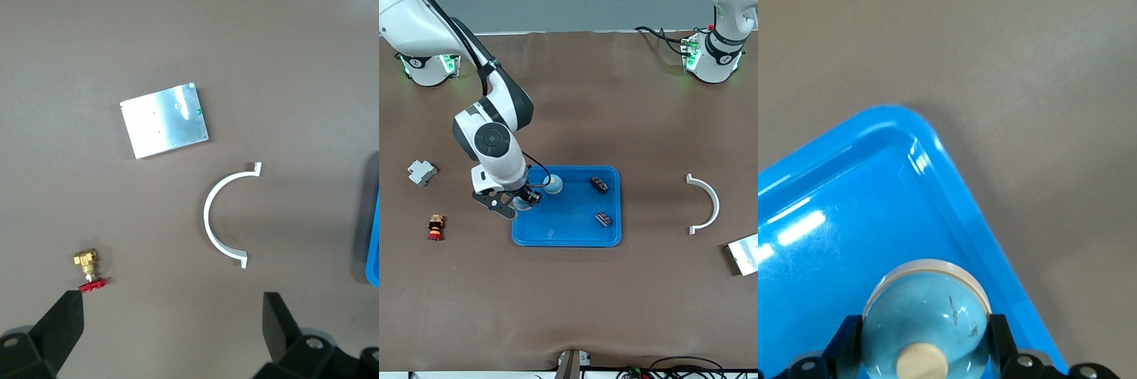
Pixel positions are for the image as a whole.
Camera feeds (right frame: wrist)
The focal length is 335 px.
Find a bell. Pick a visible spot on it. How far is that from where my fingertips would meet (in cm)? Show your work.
Where the fingertips would meet: at (924, 329), depth ≈ 16.4 cm
Bell: at (922, 336), depth ≈ 12.7 cm
Ahead = object depth − fingertip depth = 12.7 − 16.4 = -3.7 cm
Right of the fingertips ≈ 0.2 cm
Down from the fingertips ≈ -1.1 cm
Distance = √(ahead² + right² + down²) = √((-3.7)² + 0.2² + (-1.1)²) = 3.9 cm
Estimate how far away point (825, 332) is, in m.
0.266
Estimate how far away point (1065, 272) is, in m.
0.261
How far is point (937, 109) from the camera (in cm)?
24.7
